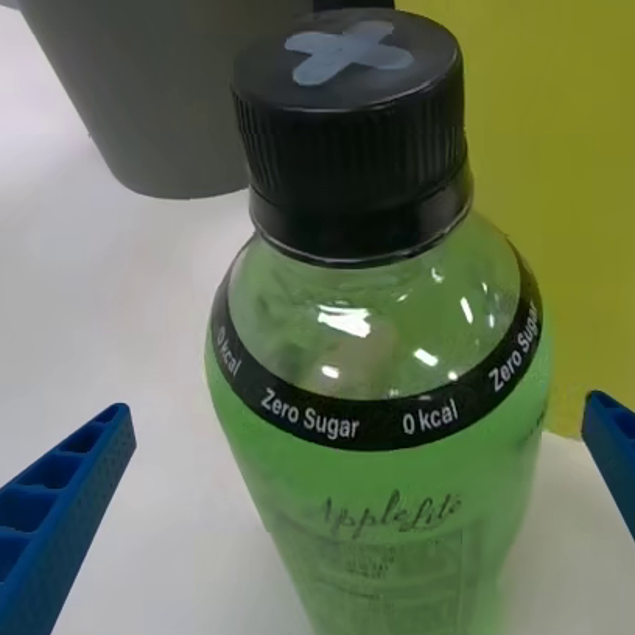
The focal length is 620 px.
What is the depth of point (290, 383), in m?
0.088
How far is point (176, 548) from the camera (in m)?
0.235
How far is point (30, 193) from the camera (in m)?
0.425
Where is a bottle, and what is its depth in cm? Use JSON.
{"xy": [383, 383], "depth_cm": 8.5}
